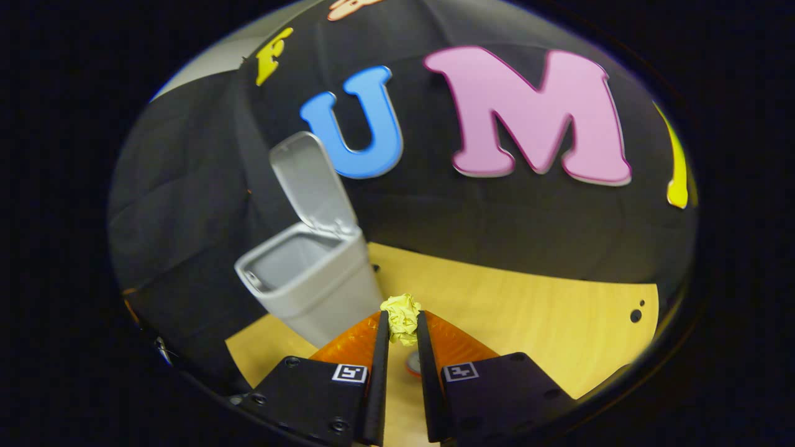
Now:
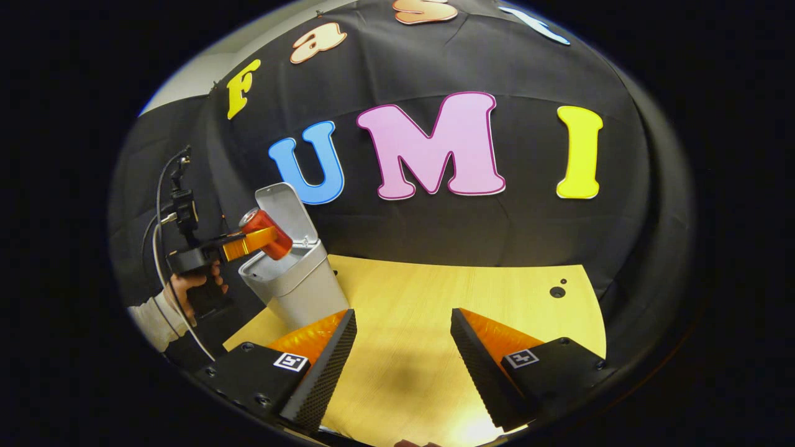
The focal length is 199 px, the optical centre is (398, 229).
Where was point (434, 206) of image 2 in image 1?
[532, 193]
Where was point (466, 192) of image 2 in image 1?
[585, 177]
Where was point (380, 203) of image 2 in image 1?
[454, 181]
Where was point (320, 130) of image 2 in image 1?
[370, 78]
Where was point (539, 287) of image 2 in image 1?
[622, 308]
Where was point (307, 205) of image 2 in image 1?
[344, 178]
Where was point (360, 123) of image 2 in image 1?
[430, 65]
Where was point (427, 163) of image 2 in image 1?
[534, 126]
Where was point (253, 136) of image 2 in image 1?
[283, 98]
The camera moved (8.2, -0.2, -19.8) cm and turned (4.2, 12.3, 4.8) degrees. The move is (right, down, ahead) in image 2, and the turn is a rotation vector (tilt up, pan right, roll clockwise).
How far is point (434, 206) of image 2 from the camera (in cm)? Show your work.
Match in image 1: (532, 193)
Lens distortion: too large to triangulate
Depth ≈ 56.3 cm
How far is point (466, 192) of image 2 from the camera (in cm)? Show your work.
Match in image 1: (585, 177)
Lens distortion: too large to triangulate
Depth ≈ 49.9 cm
